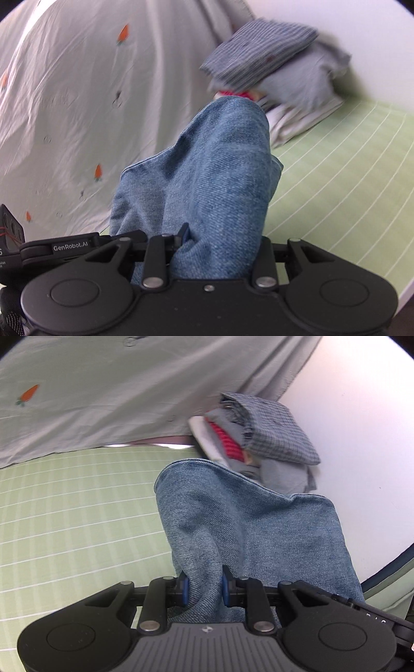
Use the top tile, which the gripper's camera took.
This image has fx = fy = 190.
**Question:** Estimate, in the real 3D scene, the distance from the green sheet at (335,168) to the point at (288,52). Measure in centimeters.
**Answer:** 25.4 centimeters

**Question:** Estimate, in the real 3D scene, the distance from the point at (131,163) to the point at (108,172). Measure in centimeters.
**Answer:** 9.9 centimeters

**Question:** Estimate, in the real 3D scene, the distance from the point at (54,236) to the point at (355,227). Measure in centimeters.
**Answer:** 111.5 centimeters

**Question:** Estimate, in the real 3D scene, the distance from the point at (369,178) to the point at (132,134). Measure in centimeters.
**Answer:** 66.7 centimeters

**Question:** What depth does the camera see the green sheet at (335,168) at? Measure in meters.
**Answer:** 0.304 meters

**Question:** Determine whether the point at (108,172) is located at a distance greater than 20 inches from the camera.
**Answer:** yep

